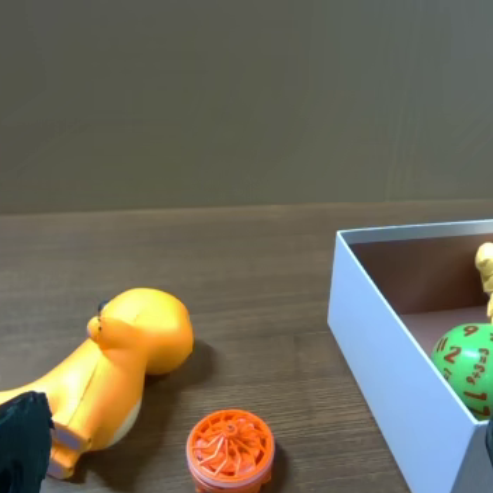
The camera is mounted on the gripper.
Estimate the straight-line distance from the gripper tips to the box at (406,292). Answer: Looks like 33.2 cm.
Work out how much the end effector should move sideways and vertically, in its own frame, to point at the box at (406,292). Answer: It's 11.9 cm right and 13.7 cm down.
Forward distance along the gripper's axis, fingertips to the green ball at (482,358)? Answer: The green ball at (482,358) is 15.3 cm ahead.
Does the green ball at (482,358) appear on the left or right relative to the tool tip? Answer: Right, judging by the image.
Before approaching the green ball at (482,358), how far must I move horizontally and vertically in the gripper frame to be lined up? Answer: Shift 13.0 cm right and 10.9 cm down.
